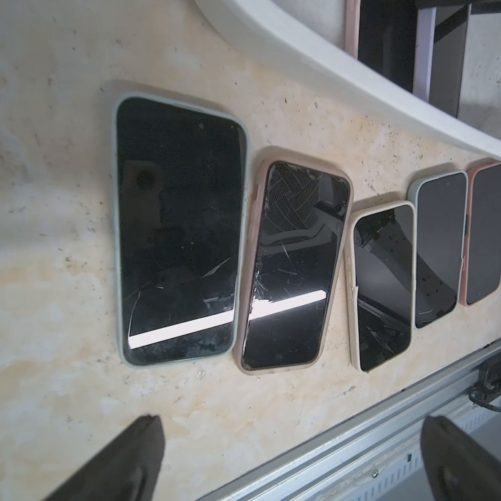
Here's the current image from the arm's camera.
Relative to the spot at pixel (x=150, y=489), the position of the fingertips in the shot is higher.
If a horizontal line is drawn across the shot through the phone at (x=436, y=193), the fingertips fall below it.
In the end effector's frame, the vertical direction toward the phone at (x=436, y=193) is up.
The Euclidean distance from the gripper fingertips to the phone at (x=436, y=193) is 25.0 centimetres.
